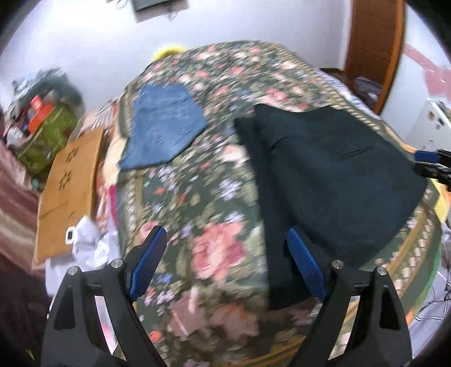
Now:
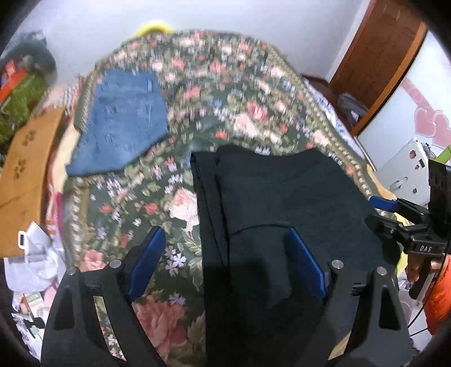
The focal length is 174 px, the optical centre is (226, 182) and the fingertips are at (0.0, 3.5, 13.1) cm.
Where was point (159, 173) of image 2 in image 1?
[207, 146]
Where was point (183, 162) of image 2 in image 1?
[227, 132]
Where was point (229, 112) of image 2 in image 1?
[255, 96]
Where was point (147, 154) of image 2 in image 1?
[192, 144]
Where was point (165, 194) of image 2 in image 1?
[215, 154]
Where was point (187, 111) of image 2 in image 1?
[220, 103]
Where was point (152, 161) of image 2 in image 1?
[200, 142]
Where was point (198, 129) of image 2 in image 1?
[232, 110]
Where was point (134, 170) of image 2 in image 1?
[182, 159]
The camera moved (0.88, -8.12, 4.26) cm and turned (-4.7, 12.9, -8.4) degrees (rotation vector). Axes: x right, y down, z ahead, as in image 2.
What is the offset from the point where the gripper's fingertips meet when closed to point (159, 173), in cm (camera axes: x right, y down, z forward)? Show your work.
In image 1: (207, 146)
Lens distortion: small
With the camera's turn undone = (207, 146) rotated by (4.7, -12.9, 8.4) degrees = (172, 123)
Disparity in y = 123 - 173 = -50 px
Pixels from centre = 123 - 182 = -59 px
Depth = (focal length * move down - pixels from centre * move ahead) / disparity = (174 * (-8.12) - (-59) * 4.26) / (-50) = (-1412.88 - (-251.34)) / (-50) = -1161.54 / (-50) = 23.2 cm
Right of the camera ≈ -9.4 cm
Down from the camera ≈ -1.2 cm
From the fingertips = (right, down, depth) - fingertips = (-9.4, -1.2, 23.2) - (0.0, 3.5, 13.1) = (-9.4, -4.7, 10.1) cm
Between the fingers? no
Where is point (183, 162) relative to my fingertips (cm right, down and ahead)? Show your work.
In image 1: (227, 132)
Lens distortion: small
With the camera's turn undone = (227, 132) rotated by (4.7, -12.9, 8.4) degrees = (196, 113)
Disparity in y = 113 - 162 = -49 px
Pixels from centre = 113 - 182 = -69 px
Depth = (focal length * move down - pixels from centre * move ahead) / disparity = (174 * (-8.12) - (-69) * 4.26) / (-49) = (-1412.88 - (-293.94)) / (-49) = -1118.94 / (-49) = 22.8 cm
Right of the camera = (x - centre x) * depth / focal length = (183 - 226) * 22.8 / 174 = -5.6 cm
Down from the camera = (y - centre y) * depth / focal length = (162 - 182) * 22.8 / 174 = -2.6 cm
From the fingertips = (right, down, depth) - fingertips = (-5.6, -2.6, 22.8) - (0.0, 3.5, 13.1) = (-5.6, -6.1, 9.7) cm
Between the fingers? no
